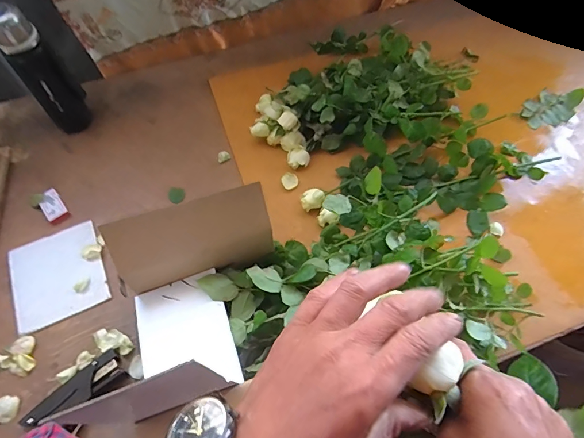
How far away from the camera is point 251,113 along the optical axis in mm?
868

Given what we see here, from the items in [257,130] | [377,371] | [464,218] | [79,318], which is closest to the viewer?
[377,371]

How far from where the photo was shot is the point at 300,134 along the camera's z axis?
80.3 centimetres

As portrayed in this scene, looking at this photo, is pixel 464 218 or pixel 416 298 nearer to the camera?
pixel 416 298

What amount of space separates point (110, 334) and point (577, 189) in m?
0.901

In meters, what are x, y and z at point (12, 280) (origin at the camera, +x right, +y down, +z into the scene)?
(-0.497, 0.109, 0.682)

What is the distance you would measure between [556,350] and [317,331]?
1153mm

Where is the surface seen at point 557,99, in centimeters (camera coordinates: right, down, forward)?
(59.5, -26.7, 85.8)

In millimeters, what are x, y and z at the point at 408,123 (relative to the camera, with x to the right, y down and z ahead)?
(225, -184, 740)

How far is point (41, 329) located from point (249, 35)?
0.796 metres

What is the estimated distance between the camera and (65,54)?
874 millimetres

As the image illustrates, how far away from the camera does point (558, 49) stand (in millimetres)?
1059

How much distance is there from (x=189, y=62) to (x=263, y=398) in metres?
0.929

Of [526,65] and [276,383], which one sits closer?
[276,383]

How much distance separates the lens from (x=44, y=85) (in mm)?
752

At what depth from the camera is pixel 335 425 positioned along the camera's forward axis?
0.194 meters

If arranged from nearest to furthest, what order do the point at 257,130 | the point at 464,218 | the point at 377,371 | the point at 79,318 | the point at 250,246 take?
the point at 377,371
the point at 250,246
the point at 79,318
the point at 464,218
the point at 257,130

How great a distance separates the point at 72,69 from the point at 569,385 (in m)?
1.518

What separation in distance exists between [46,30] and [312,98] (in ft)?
1.947

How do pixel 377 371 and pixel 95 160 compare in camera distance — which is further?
pixel 95 160

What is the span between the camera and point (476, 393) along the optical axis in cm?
24.6

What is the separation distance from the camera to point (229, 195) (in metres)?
0.501

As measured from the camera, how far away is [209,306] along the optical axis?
526mm
